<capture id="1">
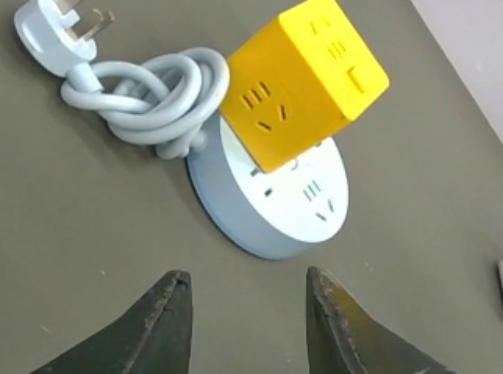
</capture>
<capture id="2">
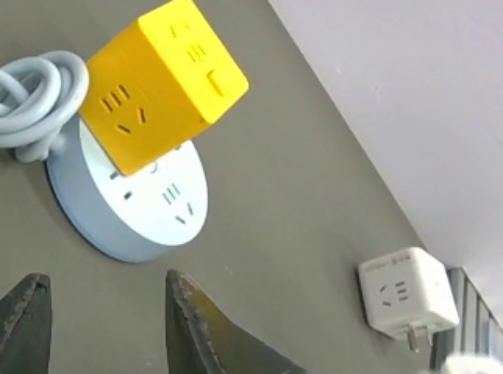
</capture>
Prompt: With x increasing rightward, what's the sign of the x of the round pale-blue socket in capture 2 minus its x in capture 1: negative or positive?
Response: negative

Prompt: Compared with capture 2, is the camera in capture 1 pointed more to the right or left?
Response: left

